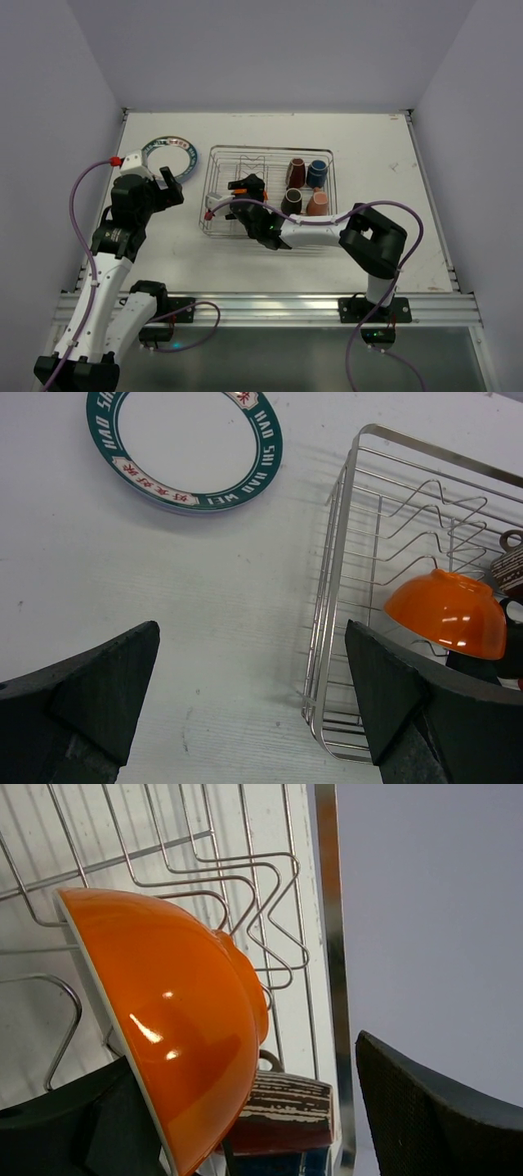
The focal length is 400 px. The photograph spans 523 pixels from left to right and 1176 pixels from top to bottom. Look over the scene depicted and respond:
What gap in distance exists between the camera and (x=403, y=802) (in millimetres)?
481

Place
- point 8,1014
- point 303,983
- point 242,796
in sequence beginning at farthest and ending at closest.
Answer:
point 303,983 > point 242,796 > point 8,1014

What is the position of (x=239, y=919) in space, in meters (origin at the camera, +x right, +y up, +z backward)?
(-0.020, 0.056, -0.368)

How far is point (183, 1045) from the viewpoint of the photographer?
4.98 inches

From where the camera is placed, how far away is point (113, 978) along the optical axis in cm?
11.8

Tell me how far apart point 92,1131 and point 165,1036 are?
0.05 meters

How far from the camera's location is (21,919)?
0.19 m

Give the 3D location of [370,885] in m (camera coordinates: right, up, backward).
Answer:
(0.153, 0.133, -0.549)

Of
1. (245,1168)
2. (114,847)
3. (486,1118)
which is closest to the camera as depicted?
(486,1118)

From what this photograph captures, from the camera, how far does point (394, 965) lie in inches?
23.40

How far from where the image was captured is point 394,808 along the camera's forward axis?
489 mm

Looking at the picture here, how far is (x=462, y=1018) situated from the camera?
59.0cm

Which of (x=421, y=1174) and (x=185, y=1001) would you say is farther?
(x=185, y=1001)

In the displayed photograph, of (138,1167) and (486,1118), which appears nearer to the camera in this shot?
(486,1118)

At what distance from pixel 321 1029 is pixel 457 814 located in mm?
345

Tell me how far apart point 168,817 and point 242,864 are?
88 mm

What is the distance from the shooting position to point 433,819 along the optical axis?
477mm

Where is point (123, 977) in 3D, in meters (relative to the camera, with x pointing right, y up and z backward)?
(-0.042, 0.001, -0.120)

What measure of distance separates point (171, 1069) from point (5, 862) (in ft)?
0.44

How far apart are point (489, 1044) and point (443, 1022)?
73 millimetres

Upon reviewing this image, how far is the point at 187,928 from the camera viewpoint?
0.475 ft

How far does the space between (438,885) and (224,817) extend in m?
0.32
